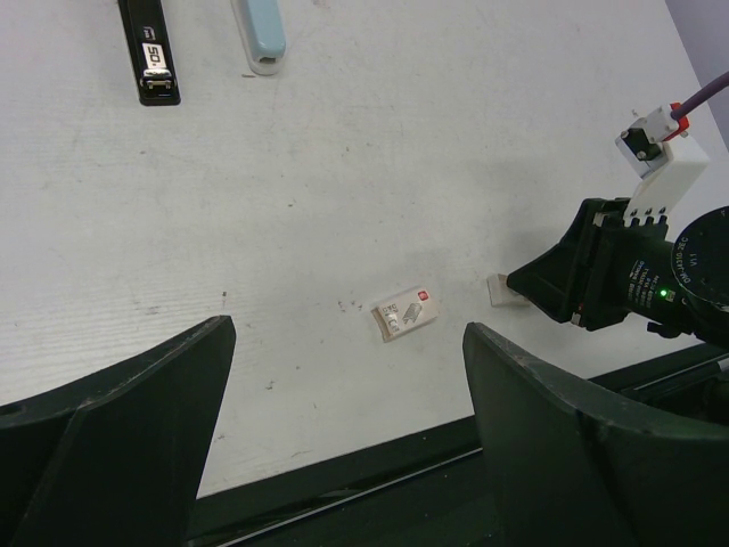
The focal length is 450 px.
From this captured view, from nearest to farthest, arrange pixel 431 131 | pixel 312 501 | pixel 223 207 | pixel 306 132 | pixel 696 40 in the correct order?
pixel 312 501
pixel 223 207
pixel 306 132
pixel 431 131
pixel 696 40

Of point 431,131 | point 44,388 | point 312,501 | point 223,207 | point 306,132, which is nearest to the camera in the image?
point 44,388

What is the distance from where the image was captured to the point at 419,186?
447mm

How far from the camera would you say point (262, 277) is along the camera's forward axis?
1.203ft

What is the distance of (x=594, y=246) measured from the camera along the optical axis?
32.8 centimetres

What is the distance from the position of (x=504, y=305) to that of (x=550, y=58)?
0.35 metres

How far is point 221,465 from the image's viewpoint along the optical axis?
1.053ft

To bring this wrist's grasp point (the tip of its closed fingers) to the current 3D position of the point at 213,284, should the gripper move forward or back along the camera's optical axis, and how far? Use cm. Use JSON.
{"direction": "forward", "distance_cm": 20.2}

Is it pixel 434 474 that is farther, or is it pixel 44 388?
pixel 434 474

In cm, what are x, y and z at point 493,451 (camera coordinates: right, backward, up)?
(3.3, -11.3, -4.4)

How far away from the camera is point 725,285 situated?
0.22 metres

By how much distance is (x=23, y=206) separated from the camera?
318 millimetres

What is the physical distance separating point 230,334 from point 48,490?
86mm

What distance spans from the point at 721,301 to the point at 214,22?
448 mm

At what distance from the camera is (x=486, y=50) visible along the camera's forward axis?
0.54m

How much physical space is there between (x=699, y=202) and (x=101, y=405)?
75.2 centimetres

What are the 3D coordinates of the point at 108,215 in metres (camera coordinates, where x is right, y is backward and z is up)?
(-0.192, -0.337, 0.048)

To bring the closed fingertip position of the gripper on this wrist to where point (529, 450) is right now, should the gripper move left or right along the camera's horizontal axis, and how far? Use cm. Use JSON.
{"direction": "right", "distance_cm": 3.9}

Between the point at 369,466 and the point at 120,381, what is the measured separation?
1.004 ft

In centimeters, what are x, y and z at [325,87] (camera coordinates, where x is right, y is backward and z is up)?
(-3.6, -43.8, 18.8)

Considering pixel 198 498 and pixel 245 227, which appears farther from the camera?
pixel 245 227

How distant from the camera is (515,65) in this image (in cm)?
54.8

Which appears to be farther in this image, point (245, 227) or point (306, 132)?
point (306, 132)

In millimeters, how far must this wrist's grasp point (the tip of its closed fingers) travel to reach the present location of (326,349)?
226

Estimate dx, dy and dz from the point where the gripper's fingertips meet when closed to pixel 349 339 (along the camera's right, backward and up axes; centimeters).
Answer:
(-0.6, -23.0, -3.4)

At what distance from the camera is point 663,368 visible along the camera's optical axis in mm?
505

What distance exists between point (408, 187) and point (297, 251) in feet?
0.44
